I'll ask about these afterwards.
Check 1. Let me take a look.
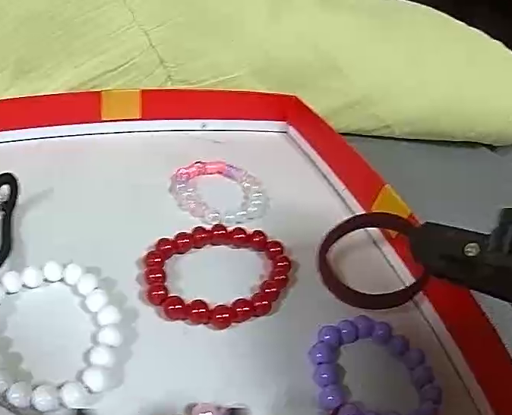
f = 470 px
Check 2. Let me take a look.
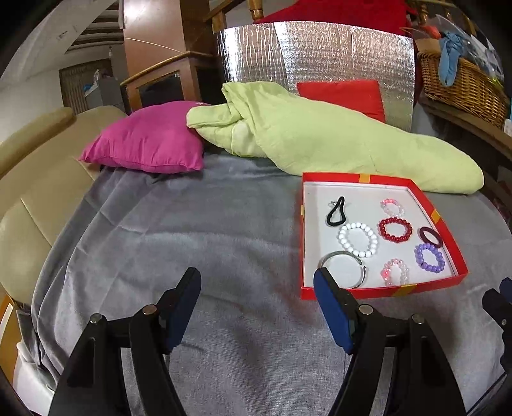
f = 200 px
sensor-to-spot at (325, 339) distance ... 17.5 centimetres
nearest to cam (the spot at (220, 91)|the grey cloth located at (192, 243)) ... The grey cloth located at (192, 243)
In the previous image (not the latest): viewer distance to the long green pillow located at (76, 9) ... 28.2 centimetres
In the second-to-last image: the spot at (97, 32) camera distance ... 29.2 centimetres
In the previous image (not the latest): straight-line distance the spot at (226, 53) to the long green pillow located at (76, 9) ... 10.9 centimetres
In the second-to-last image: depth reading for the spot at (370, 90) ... 36.0 centimetres
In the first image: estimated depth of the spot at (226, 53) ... 32.8 centimetres
